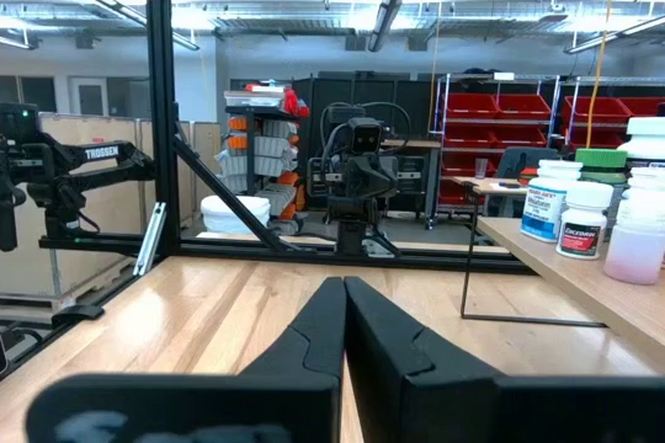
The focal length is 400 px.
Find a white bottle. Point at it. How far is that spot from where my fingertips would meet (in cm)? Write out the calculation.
Where the fingertips would meet: at (341, 292), depth ≈ 10.9 cm
White bottle: at (589, 196), depth ≈ 34.9 cm
Ahead = object depth - fingertip depth = 34.9 - 10.9 = 24.0 cm
Right of the fingertips ≈ 24.2 cm
Down from the fingertips ≈ -4.4 cm
Distance = sqrt(ahead^2 + right^2 + down^2) = sqrt(24.0^2 + 24.2^2 + (-4.4)^2) = 34.4 cm
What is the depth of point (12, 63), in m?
4.798
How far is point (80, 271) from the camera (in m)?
2.461
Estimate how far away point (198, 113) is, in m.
5.133
